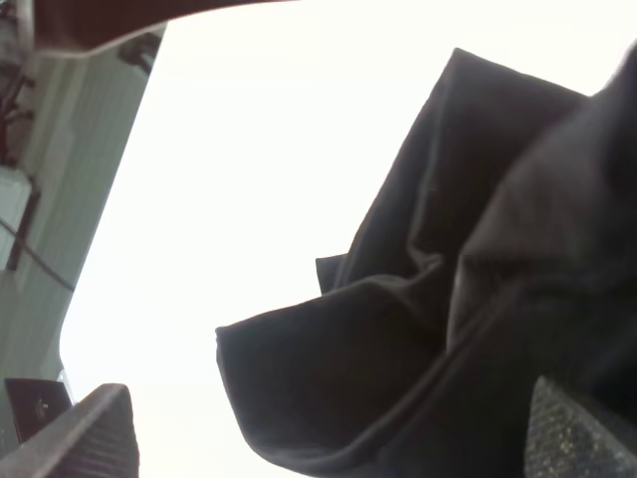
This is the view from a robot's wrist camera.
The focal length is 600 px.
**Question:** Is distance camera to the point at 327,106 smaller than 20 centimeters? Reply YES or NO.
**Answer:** NO.

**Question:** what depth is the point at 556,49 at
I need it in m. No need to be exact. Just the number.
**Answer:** 0.26

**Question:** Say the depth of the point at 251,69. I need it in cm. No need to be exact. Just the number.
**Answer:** 43

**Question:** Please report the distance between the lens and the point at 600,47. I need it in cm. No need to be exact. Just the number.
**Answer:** 24

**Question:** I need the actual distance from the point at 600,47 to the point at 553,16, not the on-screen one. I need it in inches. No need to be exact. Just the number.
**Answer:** 1

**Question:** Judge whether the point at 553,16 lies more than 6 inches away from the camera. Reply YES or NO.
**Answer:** YES.

